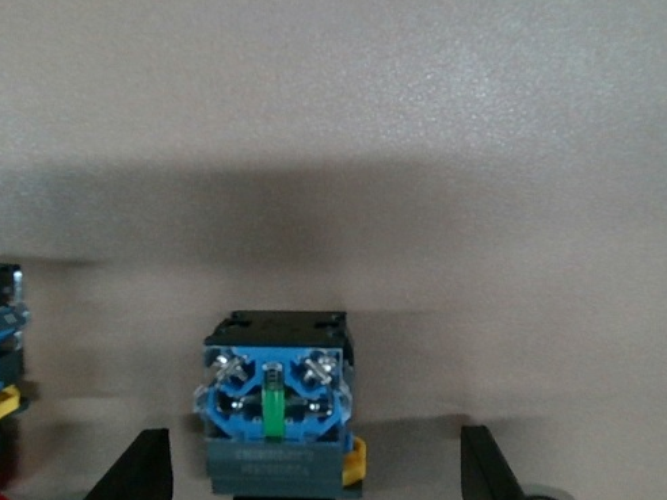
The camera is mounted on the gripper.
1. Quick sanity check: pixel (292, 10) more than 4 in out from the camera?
yes
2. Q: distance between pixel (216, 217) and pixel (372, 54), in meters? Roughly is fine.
0.06
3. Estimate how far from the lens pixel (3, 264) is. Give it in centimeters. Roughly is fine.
15
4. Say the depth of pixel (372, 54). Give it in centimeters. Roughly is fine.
14
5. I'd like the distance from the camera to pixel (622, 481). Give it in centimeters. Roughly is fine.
16
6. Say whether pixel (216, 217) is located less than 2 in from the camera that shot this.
no
